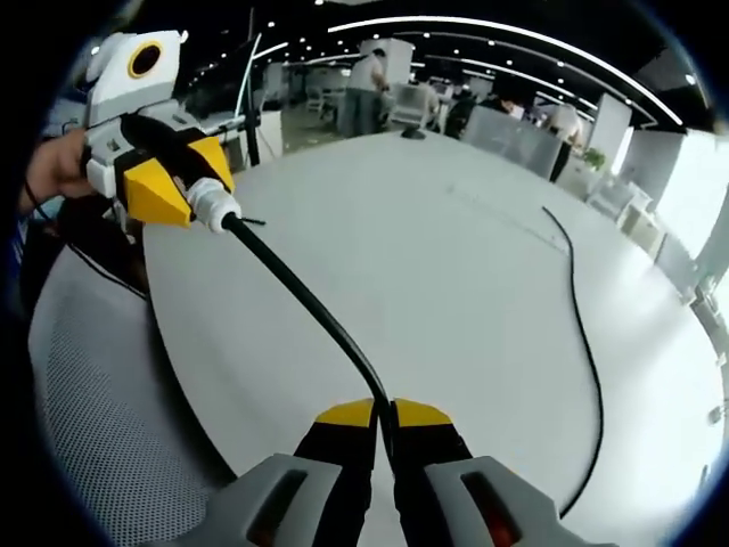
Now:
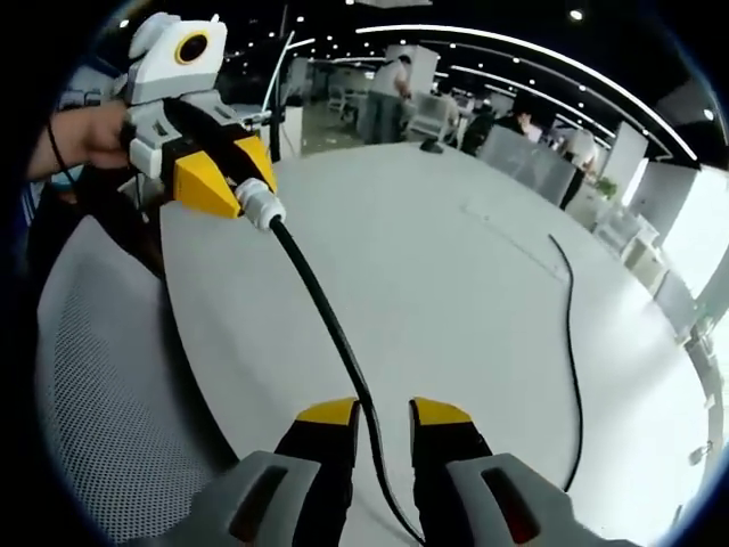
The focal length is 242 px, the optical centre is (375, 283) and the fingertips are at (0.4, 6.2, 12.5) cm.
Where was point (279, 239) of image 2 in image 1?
[239, 238]
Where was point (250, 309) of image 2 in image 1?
[234, 319]
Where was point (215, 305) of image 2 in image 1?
[199, 318]
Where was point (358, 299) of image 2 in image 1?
[345, 295]
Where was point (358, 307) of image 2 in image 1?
[346, 303]
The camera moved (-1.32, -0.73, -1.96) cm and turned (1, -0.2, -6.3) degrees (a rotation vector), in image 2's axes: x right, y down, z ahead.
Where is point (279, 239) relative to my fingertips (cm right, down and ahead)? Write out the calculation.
Same point in image 1: (239, 238)
Lens distortion: too large to triangulate
Depth ≈ 10.8 cm
Right of the camera ≈ -4.6 cm
Down from the camera ≈ -2.1 cm
Offset = (right, down, depth) − fingertips = (-4.6, -2.1, 10.8) − (0.4, 6.2, 12.5) = (-5.0, -8.3, -1.7) cm
If I closed now, would that point be between the fingertips? no
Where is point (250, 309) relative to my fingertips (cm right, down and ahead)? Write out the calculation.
Same point in image 1: (234, 319)
Lens distortion: too large to triangulate
Depth ≈ 25.3 cm
Right of the camera ≈ -14.6 cm
Down from the camera ≈ 3.0 cm
Offset = (right, down, depth) − fingertips = (-14.6, 3.0, 25.3) − (0.4, 6.2, 12.5) = (-15.0, -3.2, 12.8) cm
If I closed now, would that point be between the fingertips? no
